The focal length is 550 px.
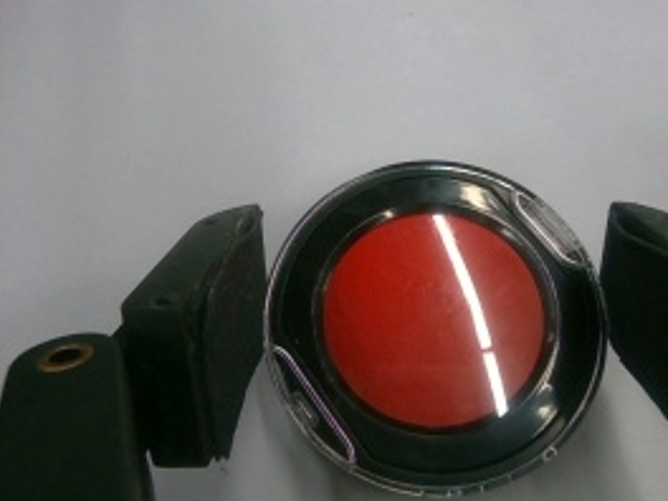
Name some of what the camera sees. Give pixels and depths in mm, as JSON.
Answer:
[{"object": "white table sheet", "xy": [365, 67], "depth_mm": 141}]

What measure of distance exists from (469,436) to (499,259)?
29mm

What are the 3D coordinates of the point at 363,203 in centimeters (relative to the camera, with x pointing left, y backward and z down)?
(-0.5, -9.5, -0.8)

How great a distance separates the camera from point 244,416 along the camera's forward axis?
106mm

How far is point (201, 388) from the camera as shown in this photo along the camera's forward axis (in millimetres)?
71

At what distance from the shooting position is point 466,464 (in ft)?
0.26

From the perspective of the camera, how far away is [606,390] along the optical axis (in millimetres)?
102

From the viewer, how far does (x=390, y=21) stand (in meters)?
0.15

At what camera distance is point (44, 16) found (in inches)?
6.12

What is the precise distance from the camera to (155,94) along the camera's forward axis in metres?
0.14

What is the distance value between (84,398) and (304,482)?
0.169 ft

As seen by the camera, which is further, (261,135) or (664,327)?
(261,135)

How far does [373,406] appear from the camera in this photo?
84mm

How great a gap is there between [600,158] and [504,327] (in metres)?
0.06

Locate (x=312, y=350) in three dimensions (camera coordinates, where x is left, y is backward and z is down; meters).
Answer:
(0.003, -0.089, 0.016)

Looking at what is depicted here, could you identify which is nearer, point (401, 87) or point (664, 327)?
point (664, 327)

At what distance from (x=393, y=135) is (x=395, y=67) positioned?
0.02m
